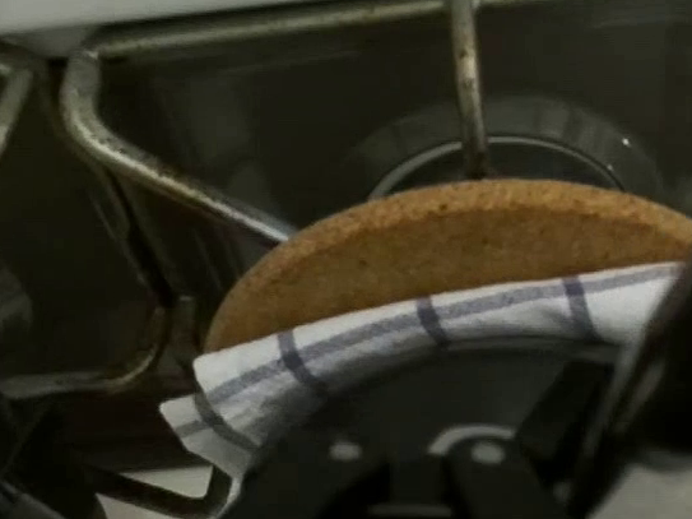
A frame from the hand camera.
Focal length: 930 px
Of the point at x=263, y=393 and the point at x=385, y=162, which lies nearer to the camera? The point at x=263, y=393
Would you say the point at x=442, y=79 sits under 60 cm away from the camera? Yes
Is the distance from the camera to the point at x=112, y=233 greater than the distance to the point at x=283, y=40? Yes
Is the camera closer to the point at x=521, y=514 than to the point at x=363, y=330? Yes
